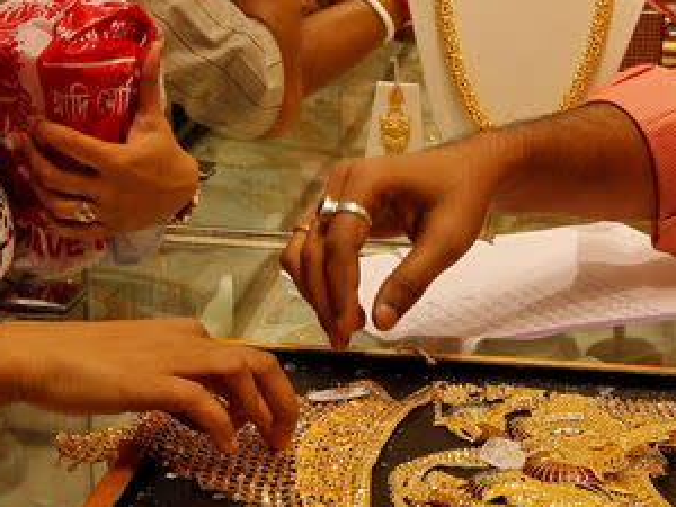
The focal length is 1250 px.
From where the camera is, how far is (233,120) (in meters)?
1.90

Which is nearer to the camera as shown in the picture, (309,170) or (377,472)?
(377,472)

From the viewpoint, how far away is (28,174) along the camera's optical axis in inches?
46.9

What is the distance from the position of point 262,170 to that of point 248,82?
131mm

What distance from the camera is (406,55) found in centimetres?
273

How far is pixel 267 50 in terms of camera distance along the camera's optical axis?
1836 millimetres

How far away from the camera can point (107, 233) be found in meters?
1.25

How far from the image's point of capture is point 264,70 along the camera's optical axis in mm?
1823

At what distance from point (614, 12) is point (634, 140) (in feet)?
2.12

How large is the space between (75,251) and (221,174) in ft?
1.80

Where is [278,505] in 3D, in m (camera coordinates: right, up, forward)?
(-0.04, -0.17, 0.86)

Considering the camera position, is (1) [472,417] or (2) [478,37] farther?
(2) [478,37]

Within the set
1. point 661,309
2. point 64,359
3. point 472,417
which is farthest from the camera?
point 661,309

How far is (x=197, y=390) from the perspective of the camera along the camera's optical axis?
854 mm

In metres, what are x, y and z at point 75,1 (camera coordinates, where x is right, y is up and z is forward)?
(-0.25, 0.24, 1.18)

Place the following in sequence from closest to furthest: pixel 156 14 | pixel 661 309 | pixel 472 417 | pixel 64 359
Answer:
pixel 64 359
pixel 472 417
pixel 661 309
pixel 156 14

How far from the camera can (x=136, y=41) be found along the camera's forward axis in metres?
1.18

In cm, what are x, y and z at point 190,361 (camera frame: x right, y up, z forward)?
(-10, -7, 88)

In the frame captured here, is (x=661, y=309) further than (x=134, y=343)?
Yes

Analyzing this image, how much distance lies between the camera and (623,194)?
1.31 metres

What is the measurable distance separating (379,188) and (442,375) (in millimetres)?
178

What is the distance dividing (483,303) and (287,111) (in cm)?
75

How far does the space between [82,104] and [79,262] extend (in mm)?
177
